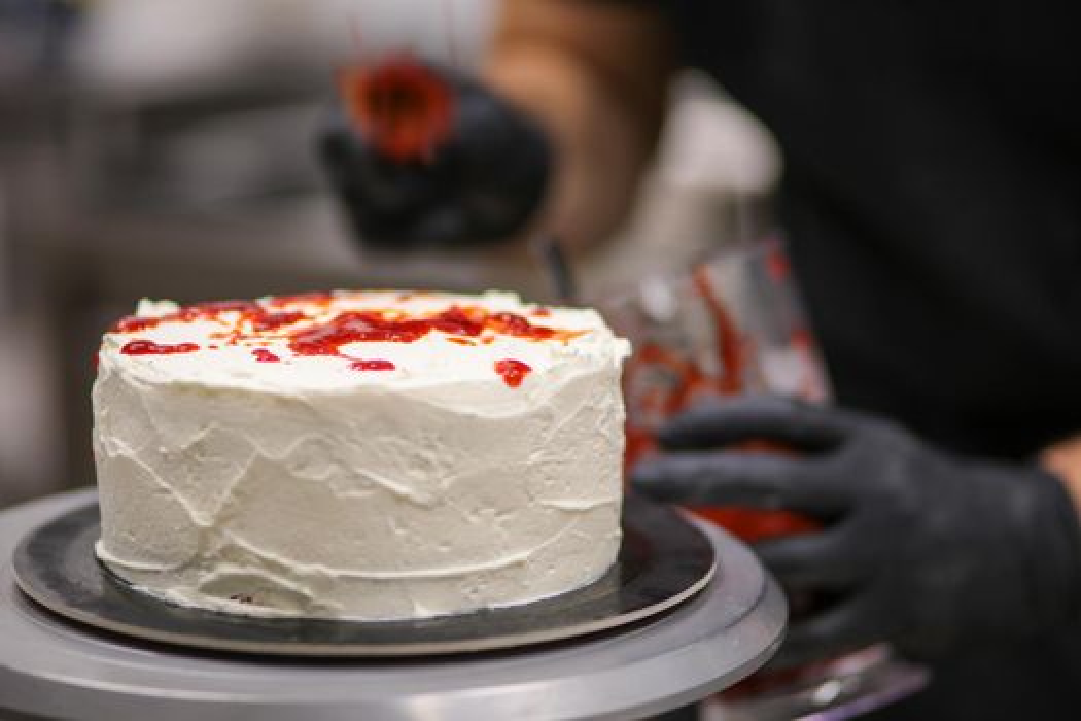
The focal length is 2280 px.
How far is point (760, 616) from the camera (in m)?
0.88
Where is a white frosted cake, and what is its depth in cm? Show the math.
Position in the image: (361, 452)
Opposite edges: (97, 456), (620, 448)
Size in the image = √((620 - 97)² + (456 - 448)²) = 523 px
Actual size ≈ 20.0 cm
Depth = focal length · actual size / size in the image = 2280 · 20.0 / 523 = 87.2 cm
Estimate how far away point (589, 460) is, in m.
0.91
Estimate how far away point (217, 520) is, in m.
0.87
